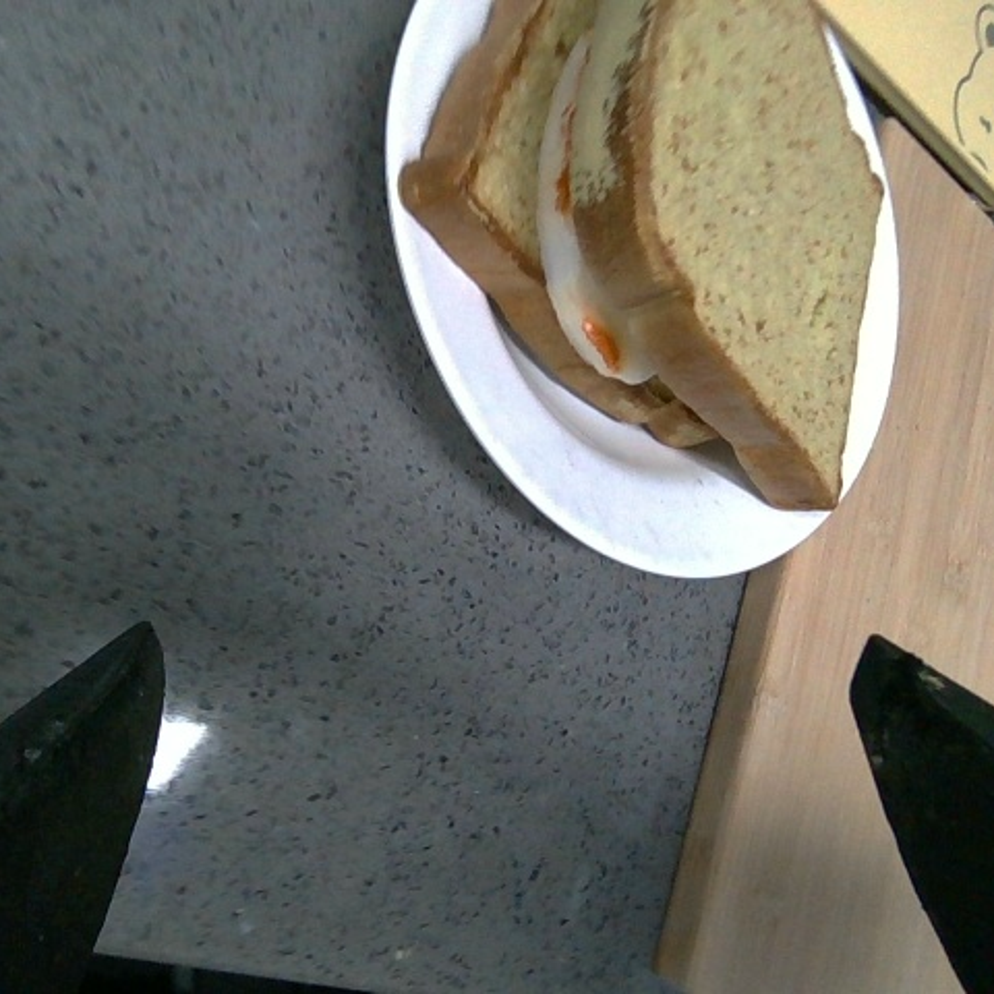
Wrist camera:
**For someone facing the lens head-on, which arm, left or right, could reach the plate at (669,512) without crossing their body?**
left

**If the yellow bear tray at (988,81) were slid sideways to the farther side edge of the photo, which edge would it reach, right or left?**
left

